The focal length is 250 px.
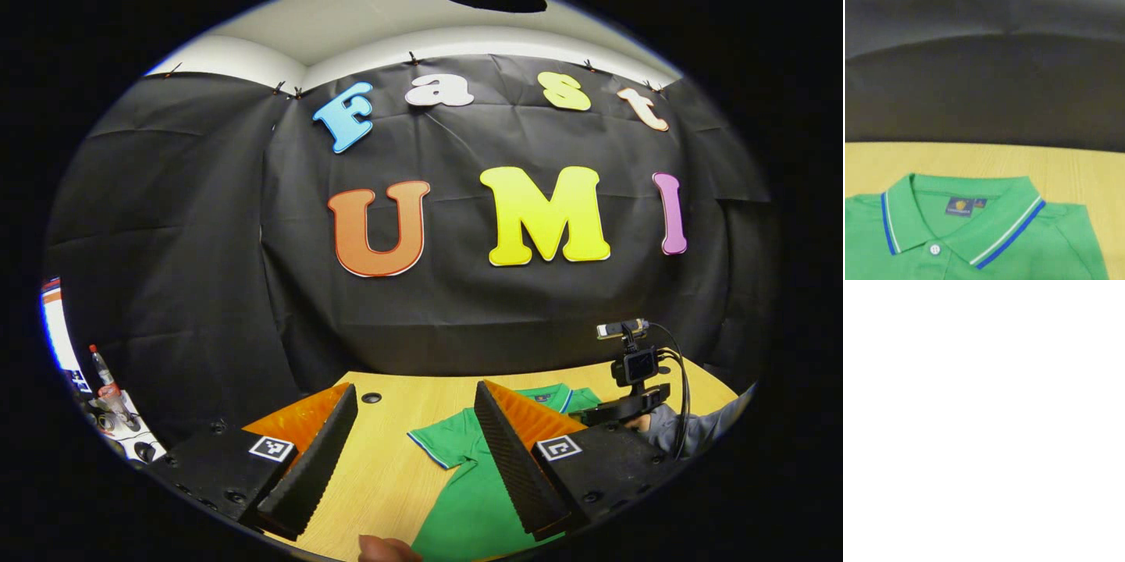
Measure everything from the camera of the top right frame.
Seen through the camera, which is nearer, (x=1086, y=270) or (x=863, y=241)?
(x=1086, y=270)

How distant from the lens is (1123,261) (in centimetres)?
16.5

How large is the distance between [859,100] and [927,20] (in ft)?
0.64

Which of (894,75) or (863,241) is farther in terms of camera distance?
(894,75)

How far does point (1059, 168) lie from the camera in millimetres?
311

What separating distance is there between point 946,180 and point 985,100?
14.6 cm

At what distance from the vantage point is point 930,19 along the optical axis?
305 millimetres

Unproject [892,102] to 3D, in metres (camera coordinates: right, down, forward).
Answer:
(-0.152, -0.076, 0.381)

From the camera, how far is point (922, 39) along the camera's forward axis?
12.60 inches

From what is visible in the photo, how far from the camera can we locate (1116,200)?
245 millimetres

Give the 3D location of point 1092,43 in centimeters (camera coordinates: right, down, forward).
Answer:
(13.7, -15.6, 28.3)

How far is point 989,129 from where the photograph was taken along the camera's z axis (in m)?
0.38

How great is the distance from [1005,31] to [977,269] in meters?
0.31

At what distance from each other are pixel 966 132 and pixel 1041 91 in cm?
13.6

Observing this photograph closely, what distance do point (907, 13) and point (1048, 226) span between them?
14.65 inches

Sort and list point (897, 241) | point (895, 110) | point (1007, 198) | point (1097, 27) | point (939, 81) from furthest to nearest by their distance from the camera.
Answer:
point (895, 110), point (939, 81), point (1097, 27), point (1007, 198), point (897, 241)

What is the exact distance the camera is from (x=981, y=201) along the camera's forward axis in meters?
0.25

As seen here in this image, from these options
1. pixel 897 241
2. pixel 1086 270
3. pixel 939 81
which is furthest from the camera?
pixel 939 81

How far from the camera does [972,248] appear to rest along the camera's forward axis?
187 mm

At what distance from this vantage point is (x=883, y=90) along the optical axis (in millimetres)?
373

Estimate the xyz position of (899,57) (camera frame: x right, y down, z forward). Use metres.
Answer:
(-0.130, -0.148, 0.339)

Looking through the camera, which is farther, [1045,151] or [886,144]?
[886,144]

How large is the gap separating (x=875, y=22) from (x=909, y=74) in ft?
0.41
